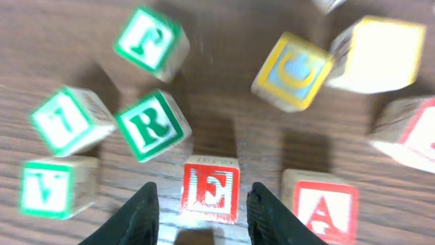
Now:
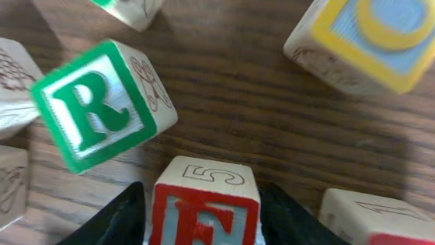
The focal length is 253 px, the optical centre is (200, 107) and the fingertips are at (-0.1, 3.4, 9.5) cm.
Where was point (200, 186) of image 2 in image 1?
[207, 164]
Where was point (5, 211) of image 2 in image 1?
[88, 194]
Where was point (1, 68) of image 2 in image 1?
[94, 108]
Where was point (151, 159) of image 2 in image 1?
[177, 158]
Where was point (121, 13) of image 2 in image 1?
[161, 76]
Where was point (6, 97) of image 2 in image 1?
[100, 124]
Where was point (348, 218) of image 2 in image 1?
[292, 180]
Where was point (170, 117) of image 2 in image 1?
[188, 131]
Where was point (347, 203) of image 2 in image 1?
[292, 173]
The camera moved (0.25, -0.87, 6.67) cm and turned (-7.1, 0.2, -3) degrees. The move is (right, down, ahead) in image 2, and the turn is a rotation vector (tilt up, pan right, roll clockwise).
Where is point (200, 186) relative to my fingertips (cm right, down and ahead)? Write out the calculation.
Same point in image 1: (207, 164)
Lens distortion: small
Corrected for the turn = (207, 164) rotated by (7.1, -0.2, 3) degrees = (204, 132)
Disparity in y = 132 - 186 = -54 px
Pixels from centre = 132 - 107 = 25 px
Depth = (focal length * move down - pixels from centre * move ahead) / disparity = (253 * (-0.87) - 25 * 6.67) / (-54) = (-220.11 - 166.75) / (-54) = -386.86 / (-54) = 7.2 cm
Right of the camera = (x - centre x) * depth / focal length = (200 - 200) * 7.2 / 253 = 0.0 cm
Down from the camera = (y - centre y) * depth / focal length = (186 - 107) * 7.2 / 253 = 2.2 cm
Offset = (right, down, depth) - fingertips = (0.0, 2.2, 7.2) - (-0.1, 3.4, 9.5) = (0.1, -1.2, -2.3) cm
Between the fingers? no
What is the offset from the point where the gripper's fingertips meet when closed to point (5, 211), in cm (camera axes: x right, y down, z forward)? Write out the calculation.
Same point in image 1: (88, 194)
Lens distortion: small
Corrected for the turn = (88, 194) rotated by (7.1, -0.2, 3) degrees = (87, 155)
Disparity in x = 87 - 5 = 82 px
Pixels from centre = 87 - 200 = -113 px
Depth = (focal length * move right - pixels from centre * move ahead) / disparity = (253 * 0.25 - (-113) * 6.67) / 82 = (63.25 - (-753.71)) / 82 = 816.96 / 82 = 10.0 cm
Right of the camera = (x - centre x) * depth / focal length = (5 - 200) * 10.0 / 253 = -7.7 cm
Down from the camera = (y - centre y) * depth / focal length = (211 - 107) * 10.0 / 253 = 4.1 cm
Offset = (right, down, depth) - fingertips = (-7.7, 4.1, 10.0) - (-0.1, 3.4, 9.5) = (-7.6, 0.7, 0.5) cm
Between the fingers? no
